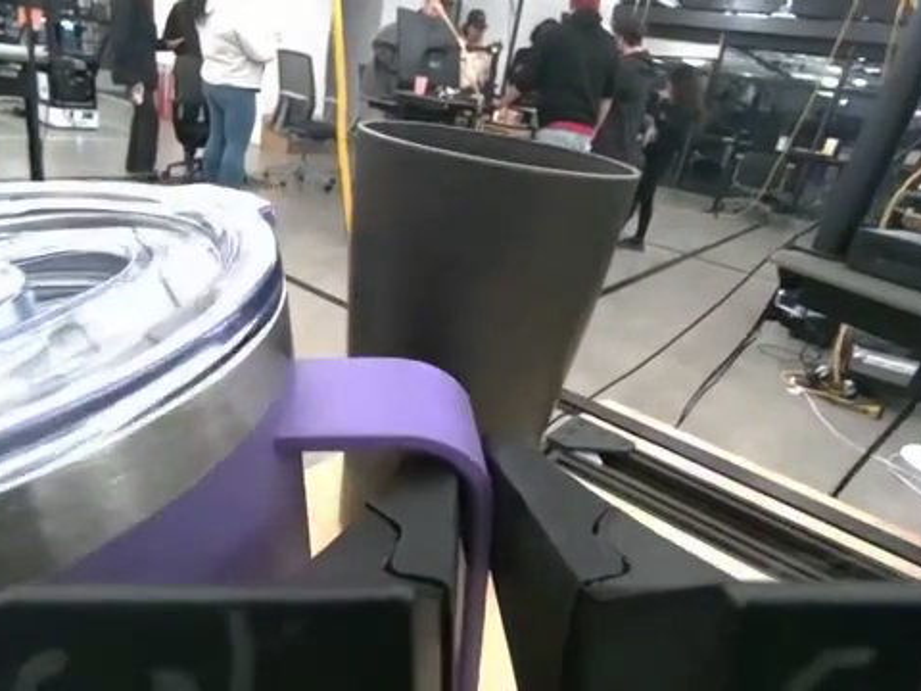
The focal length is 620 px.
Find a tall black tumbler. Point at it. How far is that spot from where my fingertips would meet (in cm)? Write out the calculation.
Where the fingertips would meet: pixel (470, 460), depth ≈ 11.0 cm
Tall black tumbler: pixel (492, 212), depth ≈ 13.8 cm
Forward = object depth - fingertip depth = 13.8 - 11.0 = 2.8 cm
Right of the fingertips ≈ 0.7 cm
Down from the fingertips ≈ -5.0 cm
Distance = √(forward² + right² + down²) = √(2.8² + 0.7² + (-5.0)²) = 5.8 cm
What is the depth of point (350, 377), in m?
0.106
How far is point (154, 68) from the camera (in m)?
3.993
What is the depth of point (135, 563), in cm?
7.7
